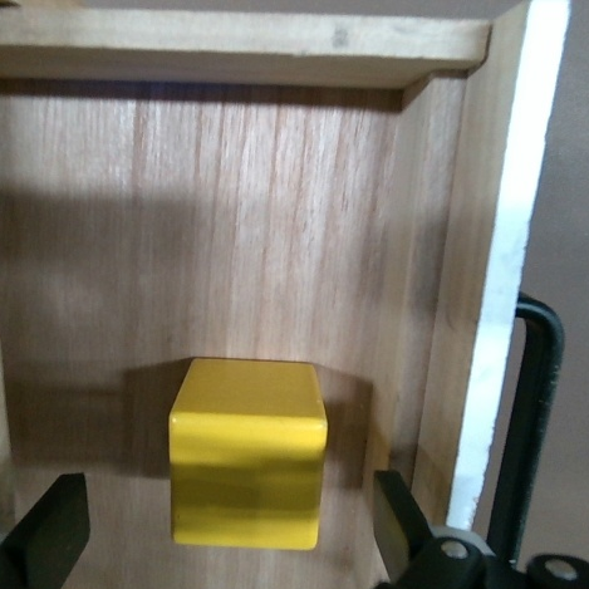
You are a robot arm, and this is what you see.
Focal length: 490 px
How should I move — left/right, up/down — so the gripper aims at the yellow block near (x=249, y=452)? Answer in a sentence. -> Correction is 0.7 centimetres to the right and 1.9 centimetres up.
